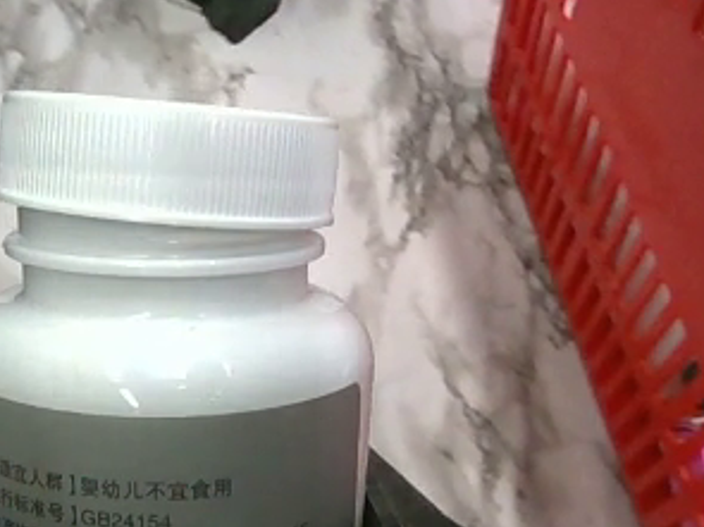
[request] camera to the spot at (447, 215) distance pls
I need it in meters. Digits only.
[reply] 0.497
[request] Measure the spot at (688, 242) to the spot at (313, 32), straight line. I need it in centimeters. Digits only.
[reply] 28.3
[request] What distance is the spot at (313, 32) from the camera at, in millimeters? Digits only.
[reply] 551
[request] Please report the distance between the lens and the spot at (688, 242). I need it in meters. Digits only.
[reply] 0.337
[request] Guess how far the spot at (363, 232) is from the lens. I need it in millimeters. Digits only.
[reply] 486
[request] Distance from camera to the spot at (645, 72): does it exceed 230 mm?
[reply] yes
